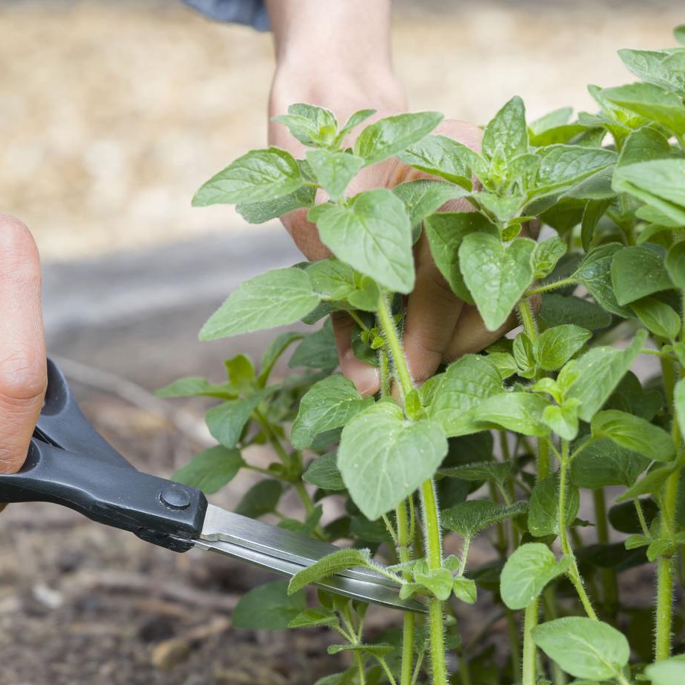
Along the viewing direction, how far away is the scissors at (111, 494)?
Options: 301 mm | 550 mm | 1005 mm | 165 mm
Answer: 550 mm
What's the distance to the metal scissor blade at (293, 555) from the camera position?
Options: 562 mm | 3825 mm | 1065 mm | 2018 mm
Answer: 562 mm
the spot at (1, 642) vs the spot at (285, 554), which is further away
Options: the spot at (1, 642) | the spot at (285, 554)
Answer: the spot at (1, 642)
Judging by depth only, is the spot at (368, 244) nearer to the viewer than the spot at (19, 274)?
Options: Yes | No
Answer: Yes
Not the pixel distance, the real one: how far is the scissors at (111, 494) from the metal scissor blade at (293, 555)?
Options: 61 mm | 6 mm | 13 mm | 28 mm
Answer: 61 mm
